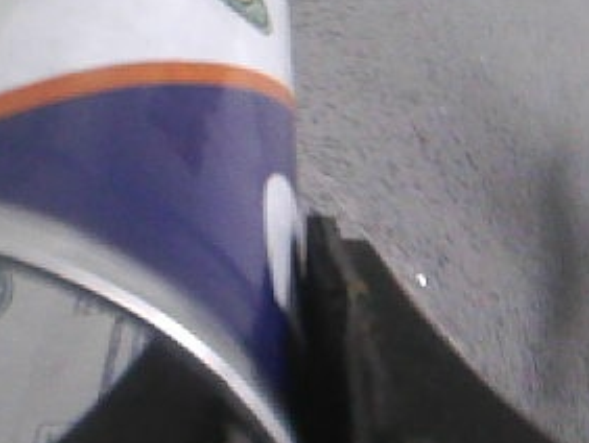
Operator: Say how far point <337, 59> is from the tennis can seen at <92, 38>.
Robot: 32.6 cm
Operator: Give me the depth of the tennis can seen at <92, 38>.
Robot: 11.4 cm
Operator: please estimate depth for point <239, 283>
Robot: 10.1 cm
